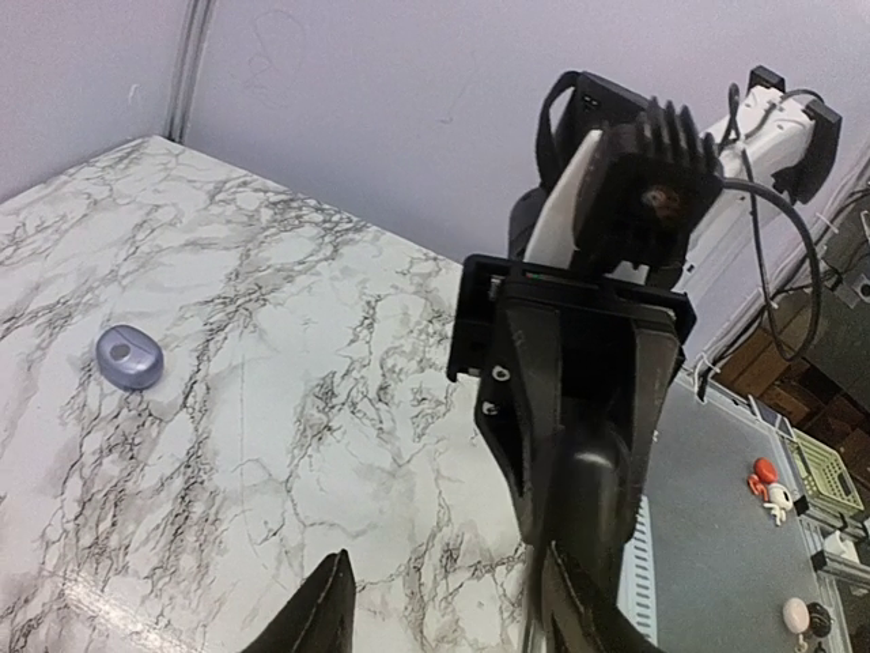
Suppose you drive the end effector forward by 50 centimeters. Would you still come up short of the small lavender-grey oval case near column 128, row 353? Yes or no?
no
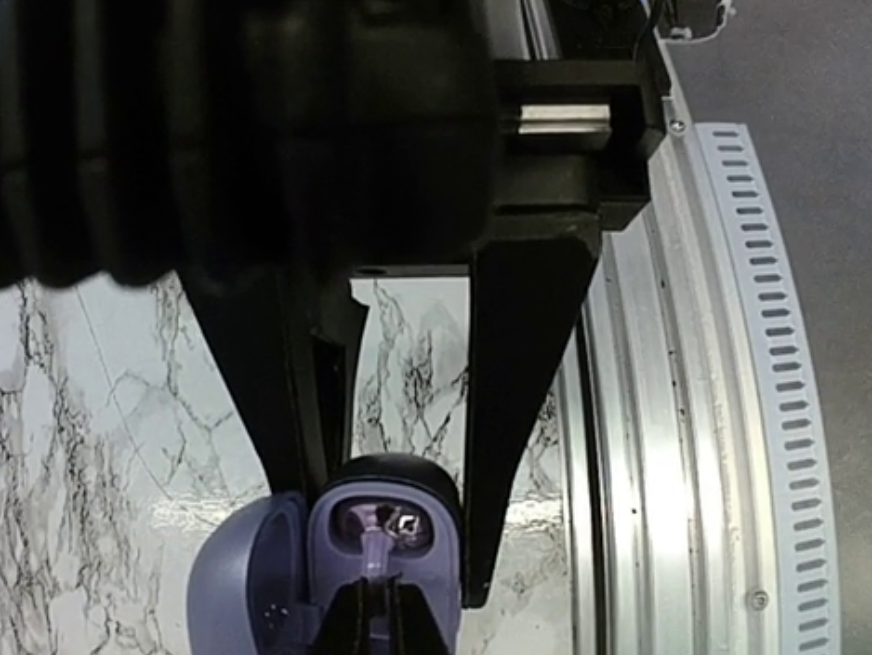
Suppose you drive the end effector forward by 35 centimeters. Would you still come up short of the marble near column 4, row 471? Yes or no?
no
